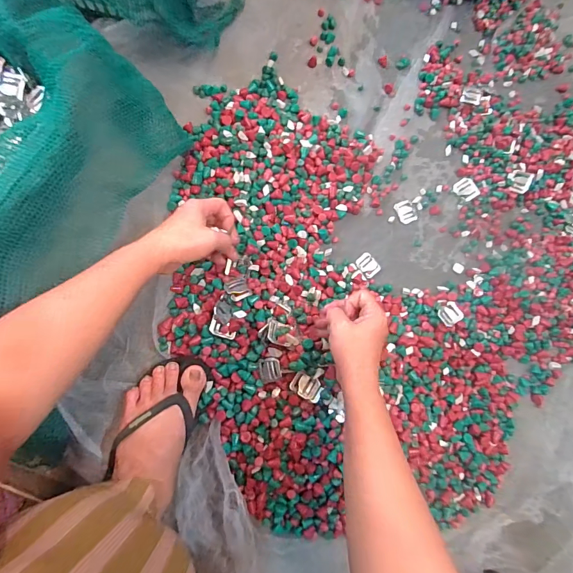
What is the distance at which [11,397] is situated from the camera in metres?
0.26

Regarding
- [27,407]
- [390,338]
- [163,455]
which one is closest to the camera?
[27,407]

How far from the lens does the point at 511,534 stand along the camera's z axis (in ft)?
1.87

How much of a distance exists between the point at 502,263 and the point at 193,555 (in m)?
0.59

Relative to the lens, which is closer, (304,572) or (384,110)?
(304,572)

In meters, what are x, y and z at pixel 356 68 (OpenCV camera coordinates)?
(0.113, -0.354, 0.580)

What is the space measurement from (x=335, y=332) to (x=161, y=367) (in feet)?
0.80

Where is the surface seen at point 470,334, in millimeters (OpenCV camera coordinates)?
(284, 74, 566)

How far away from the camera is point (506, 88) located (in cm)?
60.8

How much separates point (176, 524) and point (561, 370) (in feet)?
1.97

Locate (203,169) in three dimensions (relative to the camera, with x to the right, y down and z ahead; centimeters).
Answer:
(-11.9, -16.9, 52.7)

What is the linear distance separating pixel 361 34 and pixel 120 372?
62.8cm

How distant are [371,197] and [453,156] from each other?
16.2cm

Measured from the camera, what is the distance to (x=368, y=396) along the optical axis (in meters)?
0.37

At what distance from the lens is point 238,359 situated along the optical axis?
1.629ft

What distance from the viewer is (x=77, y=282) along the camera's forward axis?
32.3 cm

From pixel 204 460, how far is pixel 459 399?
0.38 meters

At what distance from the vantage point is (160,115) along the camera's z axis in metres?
0.47

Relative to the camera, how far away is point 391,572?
0.959ft

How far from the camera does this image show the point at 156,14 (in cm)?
45.0

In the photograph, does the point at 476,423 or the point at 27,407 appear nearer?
the point at 27,407

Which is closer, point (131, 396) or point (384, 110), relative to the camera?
point (131, 396)

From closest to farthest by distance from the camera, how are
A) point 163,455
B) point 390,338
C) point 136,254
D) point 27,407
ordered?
point 27,407
point 136,254
point 163,455
point 390,338
